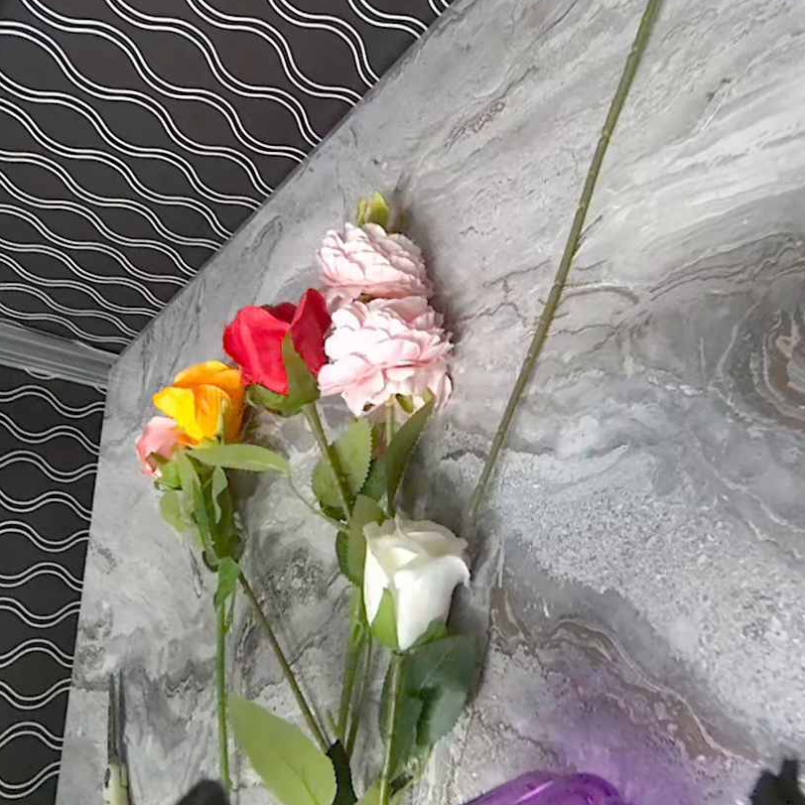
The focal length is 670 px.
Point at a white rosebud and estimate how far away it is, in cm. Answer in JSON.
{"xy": [414, 551], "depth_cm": 30.6}
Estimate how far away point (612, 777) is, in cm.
25.8
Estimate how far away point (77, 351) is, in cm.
85.2
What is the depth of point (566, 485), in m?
0.302
